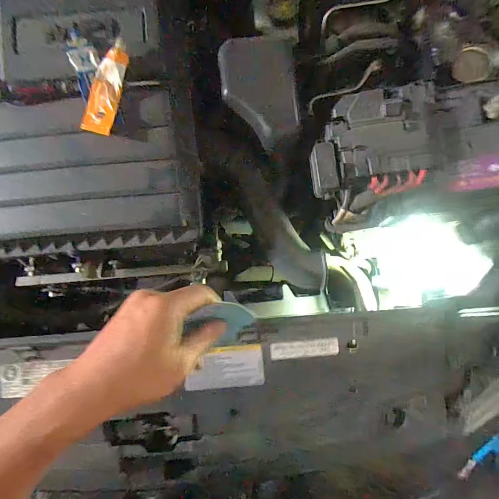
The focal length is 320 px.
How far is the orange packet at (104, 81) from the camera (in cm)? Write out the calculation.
Edges: (120, 39), (94, 133)
Physical size ≈ 12.1 cm
Size in pixels = sqrt((120 - 94)^2 + (133 - 39)^2) = 98 px
Distance = focal length * physical size / size in pixels = 320 * 12.1 / 98 = 39.5 cm
